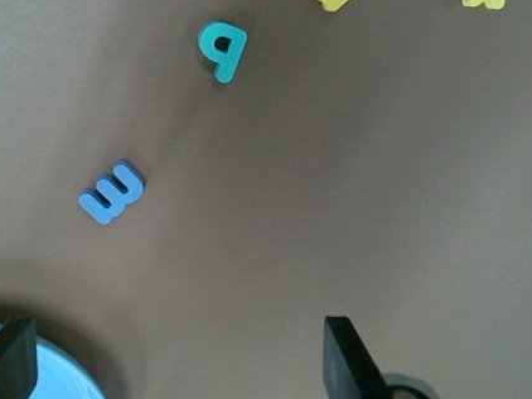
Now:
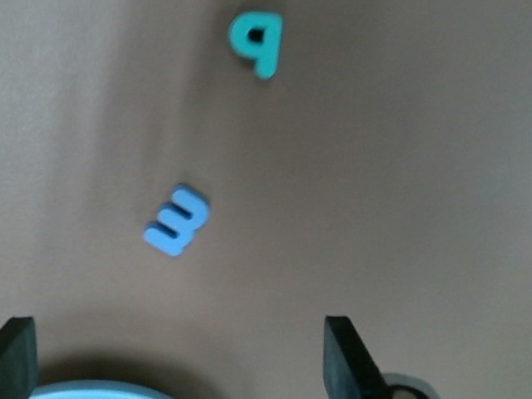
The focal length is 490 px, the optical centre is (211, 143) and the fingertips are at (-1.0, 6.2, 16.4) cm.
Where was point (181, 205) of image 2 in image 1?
[120, 179]
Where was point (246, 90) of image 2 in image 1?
[203, 89]
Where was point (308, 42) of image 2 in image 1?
[267, 60]
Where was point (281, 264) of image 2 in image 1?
[200, 250]
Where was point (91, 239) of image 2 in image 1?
[28, 192]
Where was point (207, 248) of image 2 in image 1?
[134, 222]
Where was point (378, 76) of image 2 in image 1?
[322, 104]
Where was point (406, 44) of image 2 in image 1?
[352, 83]
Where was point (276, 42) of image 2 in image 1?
[238, 54]
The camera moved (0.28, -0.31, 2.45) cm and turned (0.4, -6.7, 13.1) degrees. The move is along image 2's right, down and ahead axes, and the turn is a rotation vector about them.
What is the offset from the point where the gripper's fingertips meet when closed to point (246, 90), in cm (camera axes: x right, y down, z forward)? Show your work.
In image 1: (203, 89)
Lens distortion: small
Corrected for the turn = (203, 89) rotated by (-0.4, 6.7, -13.1) degrees = (248, 89)
Parallax in x = 248 − 246 = 2 px, too small to triangulate
Estimated depth ≈ 25.8 cm
Right of the camera = (x − centre x) × depth ÷ focal length = (246 − 211) × 25.8 ÷ 490 = 1.8 cm
Down from the camera = (y − centre y) × depth ÷ focal length = (90 − 143) × 25.8 ÷ 490 = -2.8 cm
From the fingertips = (right, down, depth) − fingertips = (1.8, -2.8, 25.8) − (-1.0, 6.2, 16.4) = (2.8, -9.0, 9.4) cm
Between the fingers? no
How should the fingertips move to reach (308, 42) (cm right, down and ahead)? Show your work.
In image 1: (267, 60)
Lens distortion: small
Corrected for the turn = (267, 60) rotated by (-0.4, 6.7, -13.1) degrees = (305, 45)
Parallax in x = 305 − 308 = -3 px, too small to triangulate
Estimated depth ≈ 25.5 cm
Right of the camera = (x − centre x) × depth ÷ focal length = (308 − 211) × 25.5 ÷ 490 = 5.0 cm
Down from the camera = (y − centre y) × depth ÷ focal length = (42 − 143) × 25.5 ÷ 490 = -5.3 cm
From the fingertips = (right, down, depth) − fingertips = (5.0, -5.3, 25.5) − (-1.0, 6.2, 16.4) = (6.0, -11.5, 9.1) cm
Between the fingers? no
